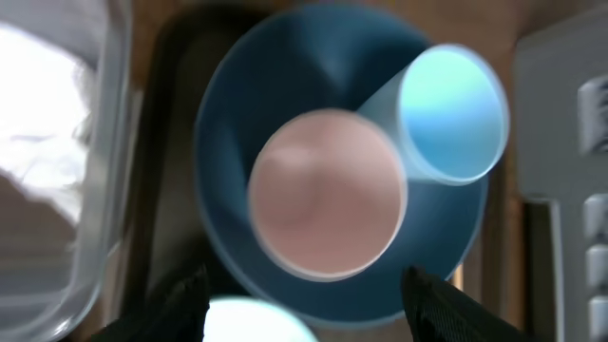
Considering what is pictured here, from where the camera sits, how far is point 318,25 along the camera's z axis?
0.665ft

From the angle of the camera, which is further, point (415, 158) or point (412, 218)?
point (412, 218)

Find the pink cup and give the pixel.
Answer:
(327,194)

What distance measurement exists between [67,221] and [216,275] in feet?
0.304

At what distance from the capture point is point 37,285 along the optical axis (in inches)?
6.77

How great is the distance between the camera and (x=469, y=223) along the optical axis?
219 millimetres

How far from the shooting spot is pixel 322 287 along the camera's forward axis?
199mm

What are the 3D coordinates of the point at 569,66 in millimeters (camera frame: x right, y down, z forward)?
(231, -92, 268)

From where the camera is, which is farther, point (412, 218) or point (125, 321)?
point (412, 218)

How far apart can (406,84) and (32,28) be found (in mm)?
196

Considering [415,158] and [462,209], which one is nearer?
[415,158]

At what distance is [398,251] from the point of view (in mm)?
233

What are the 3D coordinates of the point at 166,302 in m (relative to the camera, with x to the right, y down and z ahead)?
(-0.032, 0.030, 0.070)

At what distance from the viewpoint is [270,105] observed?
21.8cm

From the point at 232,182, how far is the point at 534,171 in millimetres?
276

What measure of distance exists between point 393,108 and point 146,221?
0.162 meters

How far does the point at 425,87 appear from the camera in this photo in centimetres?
19.0

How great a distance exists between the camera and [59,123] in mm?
162
